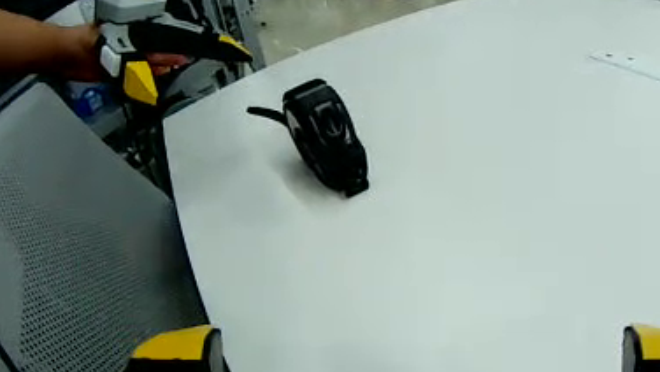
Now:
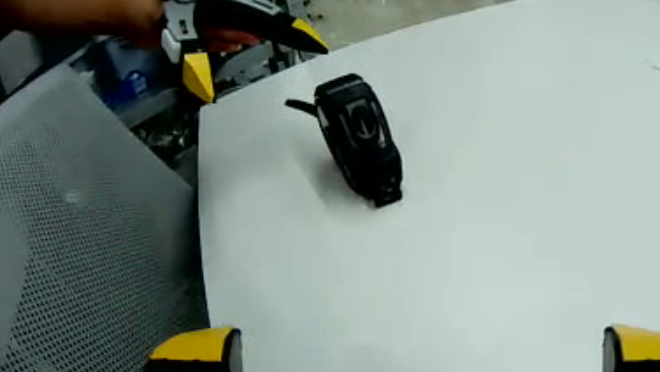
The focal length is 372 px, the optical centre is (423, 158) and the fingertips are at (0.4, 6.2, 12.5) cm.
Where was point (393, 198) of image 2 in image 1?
[361, 188]
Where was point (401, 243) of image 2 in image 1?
[369, 237]
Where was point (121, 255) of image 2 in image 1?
[108, 265]
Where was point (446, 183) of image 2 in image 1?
[408, 178]
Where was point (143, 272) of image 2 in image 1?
[133, 278]
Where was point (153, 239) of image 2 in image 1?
[135, 248]
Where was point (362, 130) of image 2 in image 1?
[331, 129]
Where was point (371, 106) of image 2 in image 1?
[337, 107]
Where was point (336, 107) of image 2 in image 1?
[305, 110]
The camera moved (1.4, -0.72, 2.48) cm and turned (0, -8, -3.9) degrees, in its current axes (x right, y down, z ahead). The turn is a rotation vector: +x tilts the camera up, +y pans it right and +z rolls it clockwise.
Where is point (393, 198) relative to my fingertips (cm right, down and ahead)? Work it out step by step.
Match in image 1: (361, 188)
Lens distortion: small
With the camera's turn undone = (361, 188) rotated by (0, 8, 3.9) degrees = (412, 185)
Disparity in x = 412 - 393 = 19 px
Pixels from centre = 412 - 423 = -11 px
Depth = (focal length × move right - pixels from centre × move ahead) / disparity = (372 × 1.4 - (-11) × 2.48) / 19 = (520.8 - (-27.28)) / 19 = 548.08 / 19 = 28.8 cm
Right of the camera = (x - centre x) × depth / focal length = (393 - 423) × 28.8 / 372 = -2.3 cm
Down from the camera = (y - centre y) × depth / focal length = (198 - 158) × 28.8 / 372 = 3.1 cm
Offset = (right, down, depth) - fingertips = (-2.3, 3.1, 28.8) - (0.4, 6.2, 12.5) = (-2.7, -3.1, 16.3) cm
Between the fingers? no
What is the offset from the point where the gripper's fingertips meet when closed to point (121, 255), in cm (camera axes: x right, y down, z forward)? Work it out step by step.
Match in image 1: (108, 265)
Lens distortion: too large to triangulate
Depth ≈ 18.8 cm
Right of the camera ≈ -20.9 cm
Down from the camera ≈ 6.7 cm
Offset = (right, down, depth) - fingertips = (-20.9, 6.7, 18.8) - (0.4, 6.2, 12.5) = (-21.3, 0.5, 6.3) cm
Between the fingers? no
